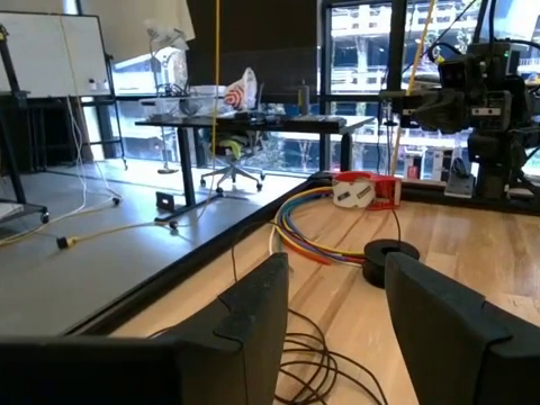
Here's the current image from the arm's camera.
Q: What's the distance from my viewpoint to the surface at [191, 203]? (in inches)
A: 126.7 inches
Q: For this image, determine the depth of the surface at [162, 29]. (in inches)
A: 149.8 inches
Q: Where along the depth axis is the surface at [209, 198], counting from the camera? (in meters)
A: 3.405 meters
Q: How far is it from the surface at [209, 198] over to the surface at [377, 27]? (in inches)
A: 83.1 inches
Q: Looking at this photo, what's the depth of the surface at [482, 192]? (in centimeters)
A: 66.8 centimeters
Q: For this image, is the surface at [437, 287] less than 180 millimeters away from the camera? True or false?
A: true
